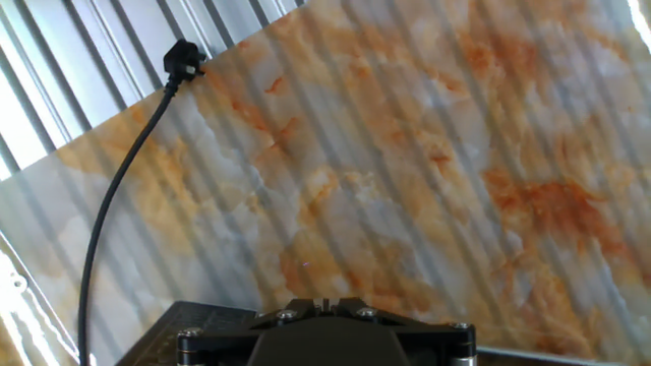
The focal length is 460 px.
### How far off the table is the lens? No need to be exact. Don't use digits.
Forty-six centimetres.

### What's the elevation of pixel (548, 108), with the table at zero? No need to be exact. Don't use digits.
Zero centimetres.

